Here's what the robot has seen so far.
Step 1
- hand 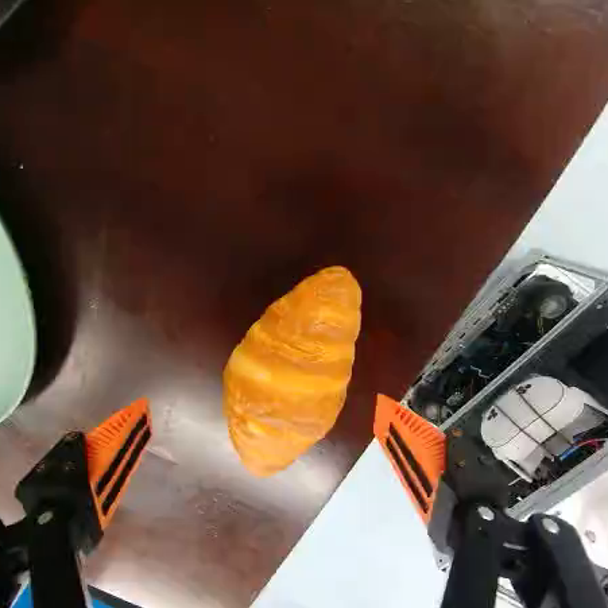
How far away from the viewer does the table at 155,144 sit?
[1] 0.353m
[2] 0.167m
[2] 0.167m

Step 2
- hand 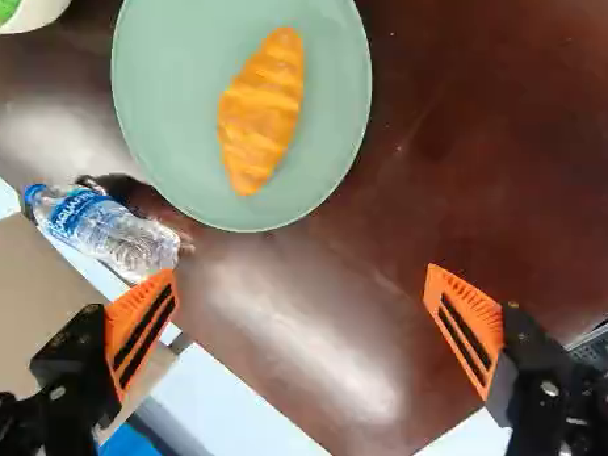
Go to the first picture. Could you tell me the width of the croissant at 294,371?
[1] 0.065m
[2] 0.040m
[1] 0.065m

